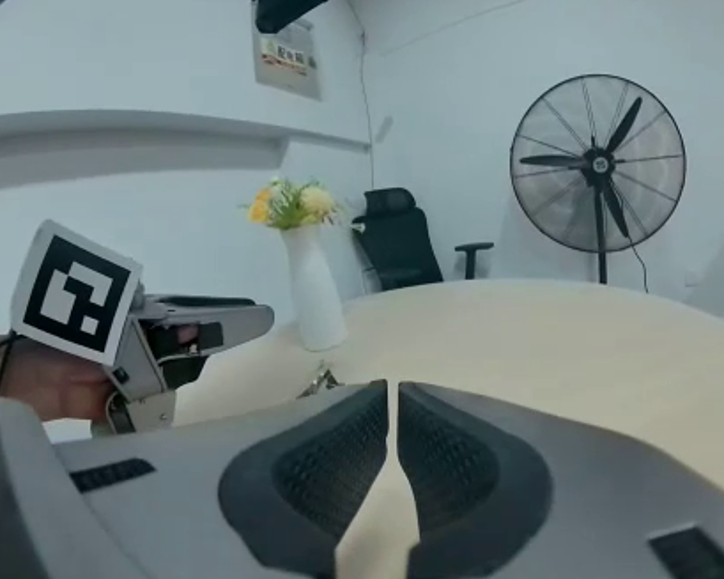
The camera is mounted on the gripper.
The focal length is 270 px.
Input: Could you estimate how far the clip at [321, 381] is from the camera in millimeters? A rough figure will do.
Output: 394
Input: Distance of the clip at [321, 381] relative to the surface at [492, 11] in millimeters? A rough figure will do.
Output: 2090
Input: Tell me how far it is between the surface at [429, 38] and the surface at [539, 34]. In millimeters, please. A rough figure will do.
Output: 721
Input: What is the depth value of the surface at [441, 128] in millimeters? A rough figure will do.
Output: 1460
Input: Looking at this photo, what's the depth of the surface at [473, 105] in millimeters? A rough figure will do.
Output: 1297
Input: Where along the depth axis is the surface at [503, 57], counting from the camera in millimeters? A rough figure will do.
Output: 1081
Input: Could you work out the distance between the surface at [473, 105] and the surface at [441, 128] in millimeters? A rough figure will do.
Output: 251
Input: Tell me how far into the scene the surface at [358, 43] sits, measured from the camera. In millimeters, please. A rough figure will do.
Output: 1491
